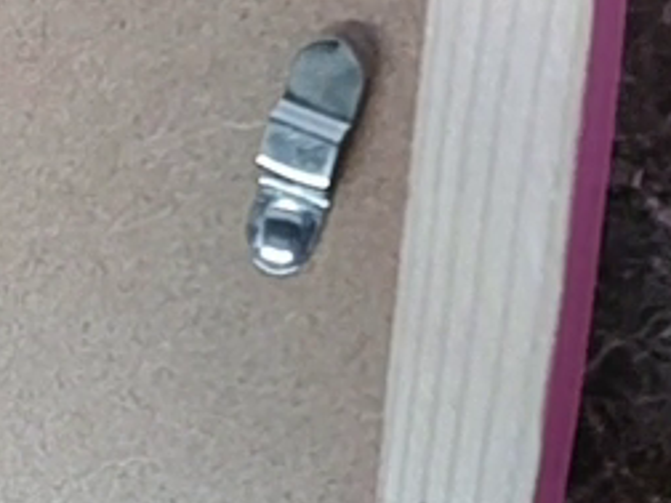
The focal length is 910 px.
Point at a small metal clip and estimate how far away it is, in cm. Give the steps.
Pixel: (312, 123)
Edge pixels: (263, 272), (344, 24)
Span in the image = sqrt((344 - 263)**2 + (272 - 24)**2) = 261 px
Actual span ~ 2.7 cm
Distance from the camera = focal length * actual span / span in the image = 910 * 2.7 / 261 = 9.4 cm
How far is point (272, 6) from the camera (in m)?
0.09
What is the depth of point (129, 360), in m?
0.10
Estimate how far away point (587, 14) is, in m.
0.08
